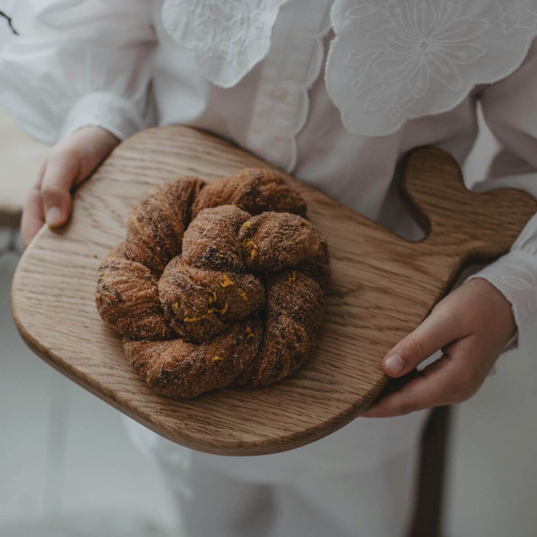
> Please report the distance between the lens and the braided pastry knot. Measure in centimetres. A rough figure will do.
approximately 38 centimeters
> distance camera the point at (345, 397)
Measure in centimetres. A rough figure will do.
approximately 40 centimeters
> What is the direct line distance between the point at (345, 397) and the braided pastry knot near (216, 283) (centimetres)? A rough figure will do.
approximately 9 centimeters
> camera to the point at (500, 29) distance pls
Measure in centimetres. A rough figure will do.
approximately 40 centimeters
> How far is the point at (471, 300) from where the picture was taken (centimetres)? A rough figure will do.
approximately 42 centimeters
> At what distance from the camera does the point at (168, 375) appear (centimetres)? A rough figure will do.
approximately 38 centimeters
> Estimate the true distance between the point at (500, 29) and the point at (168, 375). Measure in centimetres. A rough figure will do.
approximately 25 centimeters
